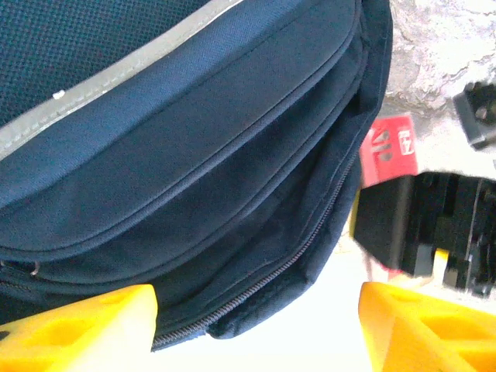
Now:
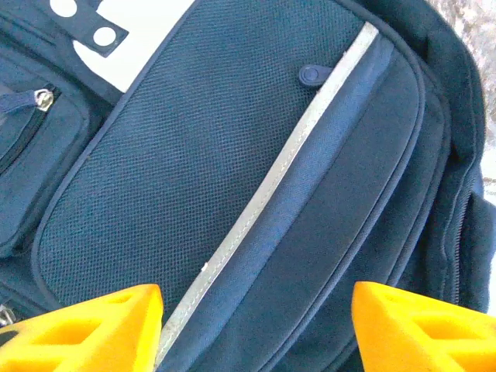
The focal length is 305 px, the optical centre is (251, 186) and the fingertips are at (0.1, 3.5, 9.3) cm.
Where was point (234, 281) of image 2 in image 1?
[95, 126]
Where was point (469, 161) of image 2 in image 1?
[370, 109]
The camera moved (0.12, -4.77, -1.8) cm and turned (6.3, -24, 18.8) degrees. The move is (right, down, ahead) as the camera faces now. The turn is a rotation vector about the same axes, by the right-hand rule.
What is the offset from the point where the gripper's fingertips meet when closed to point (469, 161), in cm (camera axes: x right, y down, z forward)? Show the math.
Same point in image 1: (370, 109)
Lens distortion: small
Corrected for the turn = (370, 109) rotated by (-6.3, 24, -18.8) degrees = (509, 60)
Shift in y = 60 - 161 = -101 px
Pixels from centre = 60 - 186 = -126 px
Depth = (focal length * move down - pixels from centre * move ahead) / shift = (305 * (-4.77) - (-126) * (-1.8)) / (-101) = (-1454.85 - 226.8) / (-101) = -1681.65 / (-101) = 16.7 cm
Right of the camera = (x - centre x) * depth / focal length = (469 - 251) * 16.7 / 305 = 11.9 cm
Down from the camera = (y - centre y) * depth / focal length = (161 - 186) * 16.7 / 305 = -1.4 cm
Offset = (right, down, depth) - fingertips = (11.9, -1.4, 16.7) - (0.1, 3.5, 9.3) = (11.8, -4.9, 7.4) cm
If I closed now, would that point be between the fingertips? no
